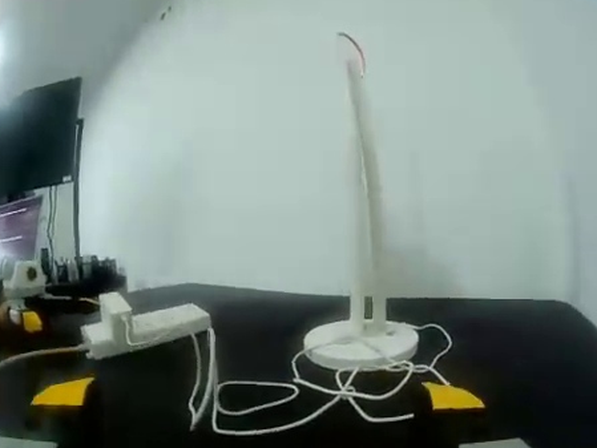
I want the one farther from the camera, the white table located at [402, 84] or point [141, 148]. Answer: Not in this picture
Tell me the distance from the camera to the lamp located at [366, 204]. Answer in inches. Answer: Roughly 13.4 inches
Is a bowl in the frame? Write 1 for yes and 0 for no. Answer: 0
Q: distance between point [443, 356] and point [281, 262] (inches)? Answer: Roughly 21.5 inches
